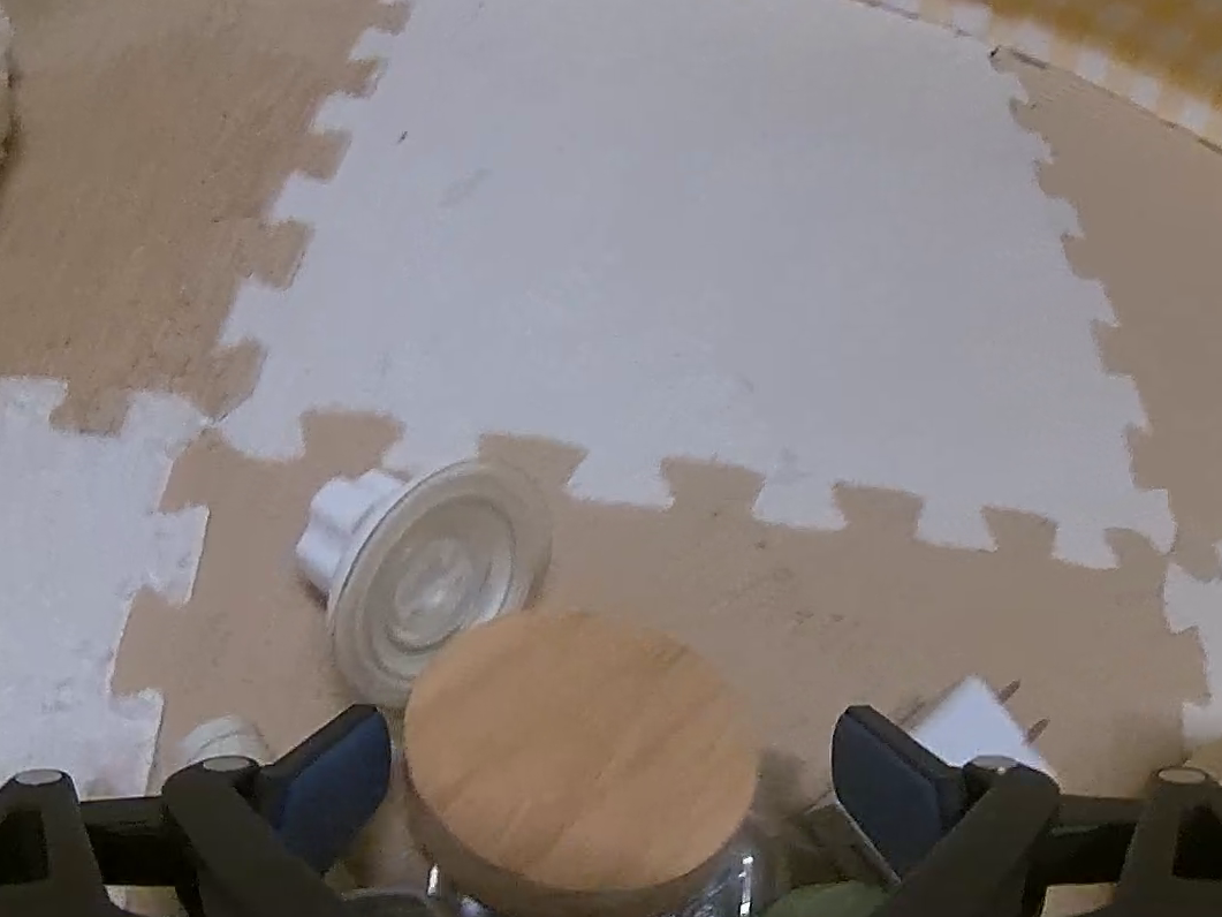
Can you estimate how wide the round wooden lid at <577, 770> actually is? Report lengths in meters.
Somewhere near 0.054 meters.
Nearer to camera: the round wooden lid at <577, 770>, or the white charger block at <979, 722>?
The round wooden lid, I think.
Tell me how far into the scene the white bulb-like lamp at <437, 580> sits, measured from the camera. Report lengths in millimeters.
Estimated at 168 millimeters.
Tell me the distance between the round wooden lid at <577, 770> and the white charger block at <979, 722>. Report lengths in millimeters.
Estimated: 97 millimeters.
